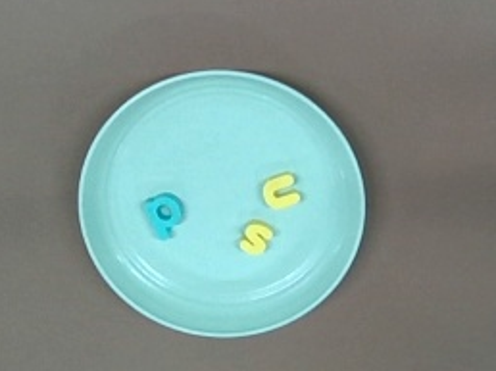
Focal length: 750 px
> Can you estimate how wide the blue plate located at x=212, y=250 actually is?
196 millimetres.
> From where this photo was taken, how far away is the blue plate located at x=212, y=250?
545 millimetres.
